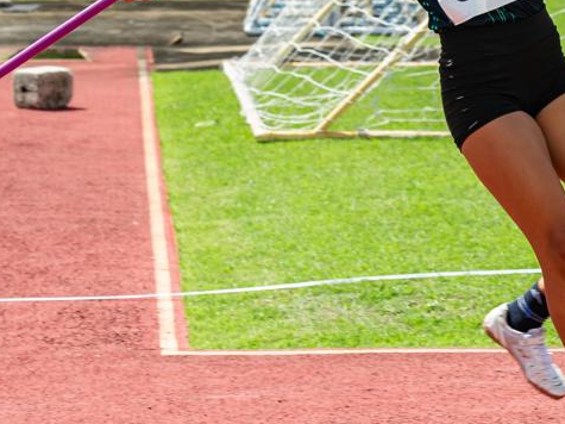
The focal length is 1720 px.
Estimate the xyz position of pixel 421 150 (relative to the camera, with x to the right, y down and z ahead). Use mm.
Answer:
(921, -405, 11385)

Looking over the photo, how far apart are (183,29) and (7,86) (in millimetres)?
4816

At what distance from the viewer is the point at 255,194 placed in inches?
397

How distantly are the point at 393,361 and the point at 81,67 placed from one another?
974cm

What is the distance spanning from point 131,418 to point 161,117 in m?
7.20

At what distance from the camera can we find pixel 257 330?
7.25m

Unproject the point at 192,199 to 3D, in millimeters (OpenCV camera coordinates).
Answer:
(-523, -74, 10052)

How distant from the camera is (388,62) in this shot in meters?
11.6

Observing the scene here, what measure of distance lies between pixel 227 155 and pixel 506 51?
6261 mm

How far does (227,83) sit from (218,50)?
2.51 meters

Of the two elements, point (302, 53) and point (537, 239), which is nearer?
point (537, 239)

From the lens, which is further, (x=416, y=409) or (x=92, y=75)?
(x=92, y=75)

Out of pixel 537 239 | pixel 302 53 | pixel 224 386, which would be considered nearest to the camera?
pixel 537 239

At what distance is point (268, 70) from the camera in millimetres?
15144

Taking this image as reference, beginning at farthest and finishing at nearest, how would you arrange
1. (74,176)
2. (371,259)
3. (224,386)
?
(74,176), (371,259), (224,386)

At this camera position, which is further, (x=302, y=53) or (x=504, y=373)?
(x=302, y=53)

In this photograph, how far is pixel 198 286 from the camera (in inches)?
316

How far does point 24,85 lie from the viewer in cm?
1310

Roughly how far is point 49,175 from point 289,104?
2959 mm

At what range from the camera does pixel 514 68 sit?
5.16 meters

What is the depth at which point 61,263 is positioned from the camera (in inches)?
333

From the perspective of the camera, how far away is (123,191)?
10.3 meters

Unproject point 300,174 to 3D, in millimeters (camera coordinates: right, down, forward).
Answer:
(110, -231, 10637)
